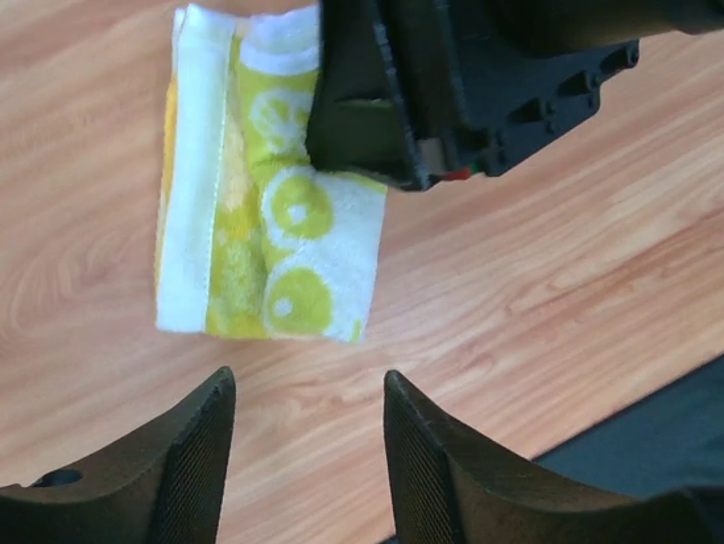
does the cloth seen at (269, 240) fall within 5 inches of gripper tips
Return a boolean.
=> True
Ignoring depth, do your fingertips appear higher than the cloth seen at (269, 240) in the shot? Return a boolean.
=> False
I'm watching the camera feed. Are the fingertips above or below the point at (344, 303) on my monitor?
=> Below
